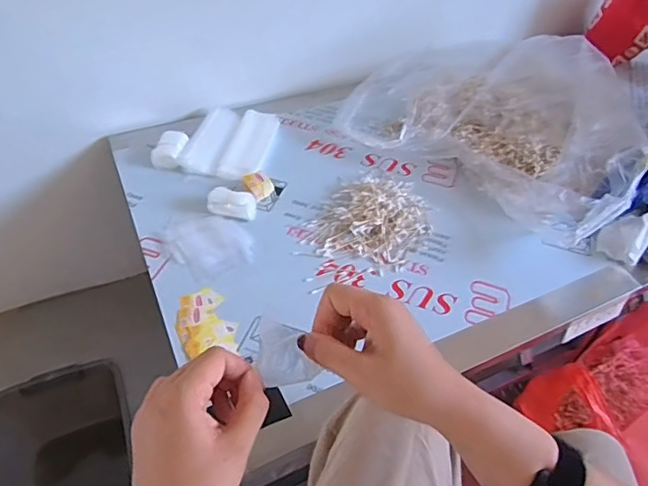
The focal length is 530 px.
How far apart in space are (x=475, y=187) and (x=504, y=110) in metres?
0.177

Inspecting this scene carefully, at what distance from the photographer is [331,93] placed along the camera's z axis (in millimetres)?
1276

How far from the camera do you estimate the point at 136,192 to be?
1.035 m

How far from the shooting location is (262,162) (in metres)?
1.075

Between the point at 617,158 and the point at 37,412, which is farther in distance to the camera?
the point at 37,412

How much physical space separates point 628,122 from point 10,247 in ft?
4.595

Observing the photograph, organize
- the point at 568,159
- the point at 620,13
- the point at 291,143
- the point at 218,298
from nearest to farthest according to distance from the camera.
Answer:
the point at 218,298 → the point at 568,159 → the point at 291,143 → the point at 620,13

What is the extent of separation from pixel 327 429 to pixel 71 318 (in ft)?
3.318

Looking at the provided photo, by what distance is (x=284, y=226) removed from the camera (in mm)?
979

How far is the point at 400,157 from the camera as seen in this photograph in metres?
1.085

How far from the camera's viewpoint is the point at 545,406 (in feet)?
3.175

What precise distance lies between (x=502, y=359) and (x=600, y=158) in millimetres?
434

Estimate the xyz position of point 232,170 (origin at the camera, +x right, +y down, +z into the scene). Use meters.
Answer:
(-0.179, -0.144, 1.059)

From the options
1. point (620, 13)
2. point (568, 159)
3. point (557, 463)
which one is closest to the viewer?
point (557, 463)

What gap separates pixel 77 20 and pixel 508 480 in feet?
4.089

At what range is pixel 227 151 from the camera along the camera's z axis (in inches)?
42.97

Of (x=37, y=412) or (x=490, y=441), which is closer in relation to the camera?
(x=490, y=441)

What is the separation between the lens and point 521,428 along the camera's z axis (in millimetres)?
347

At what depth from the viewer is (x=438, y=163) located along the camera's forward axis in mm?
1092

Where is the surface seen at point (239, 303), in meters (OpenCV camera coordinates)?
(-0.135, 0.096, 0.874)

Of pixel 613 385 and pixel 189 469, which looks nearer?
pixel 189 469

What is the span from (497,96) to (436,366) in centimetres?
86.7

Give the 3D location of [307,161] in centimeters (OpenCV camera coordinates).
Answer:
(-3.3, -17.1, 110.5)
